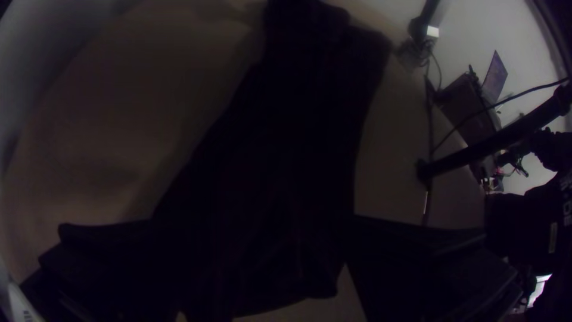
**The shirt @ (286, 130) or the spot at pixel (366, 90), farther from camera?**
The spot at pixel (366, 90)

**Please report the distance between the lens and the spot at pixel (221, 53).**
298 millimeters

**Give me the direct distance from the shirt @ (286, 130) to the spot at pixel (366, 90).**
164 millimeters

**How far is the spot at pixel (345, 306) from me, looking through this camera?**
218 millimeters

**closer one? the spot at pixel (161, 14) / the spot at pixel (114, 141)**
The spot at pixel (114, 141)

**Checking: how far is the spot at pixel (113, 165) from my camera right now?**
209 millimeters

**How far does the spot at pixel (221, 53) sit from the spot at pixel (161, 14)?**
209 millimeters

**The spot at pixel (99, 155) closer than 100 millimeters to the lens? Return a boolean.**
False

